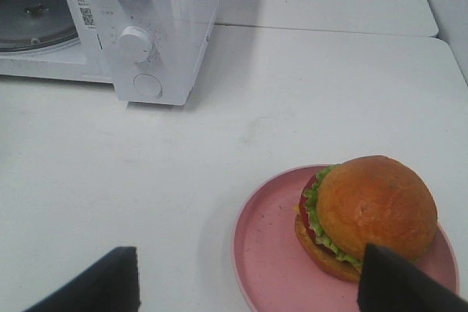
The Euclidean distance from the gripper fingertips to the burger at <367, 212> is 21.8 cm.
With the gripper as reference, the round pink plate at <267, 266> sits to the right.
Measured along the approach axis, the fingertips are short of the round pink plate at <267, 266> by 21.9 cm.
